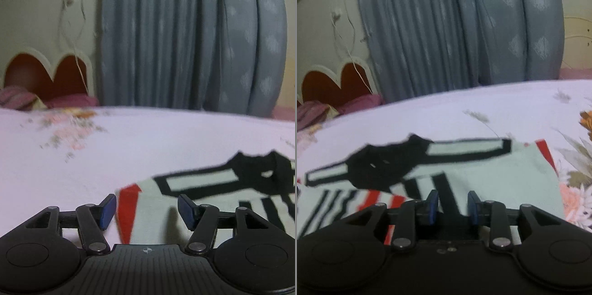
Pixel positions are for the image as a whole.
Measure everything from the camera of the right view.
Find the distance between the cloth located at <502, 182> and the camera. 7.3 in.
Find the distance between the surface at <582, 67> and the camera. 44.1 in.
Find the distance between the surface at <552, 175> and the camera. 6.7 in.
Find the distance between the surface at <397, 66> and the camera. 50.8 in.
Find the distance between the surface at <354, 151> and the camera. 11.9 in.
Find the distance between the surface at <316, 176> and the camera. 10.4 in.
